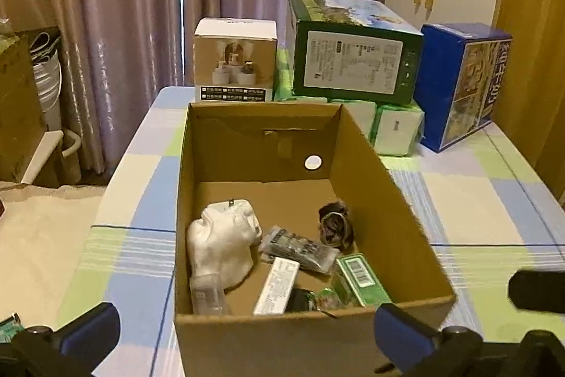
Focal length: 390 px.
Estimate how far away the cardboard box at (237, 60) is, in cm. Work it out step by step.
Real span ≈ 13.2 cm
Edge pixels: (193, 59), (275, 61)
Apparent span = √((275 − 193)² + (61 − 59)²) = 82 px
Distance from the camera = focal length × real span ÷ apparent span = 390 × 13.2 ÷ 82 = 62.8 cm
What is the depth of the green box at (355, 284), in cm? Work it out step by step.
Real span ≈ 4.3 cm
Edge pixels: (338, 296), (374, 273)
Apparent span = √((374 − 338)² + (296 − 273)²) = 43 px
Distance from the camera = focal length × real span ÷ apparent span = 390 × 4.3 ÷ 43 = 39.0 cm
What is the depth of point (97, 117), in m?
1.700
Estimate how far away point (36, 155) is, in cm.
122.9
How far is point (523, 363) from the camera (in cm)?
6.5
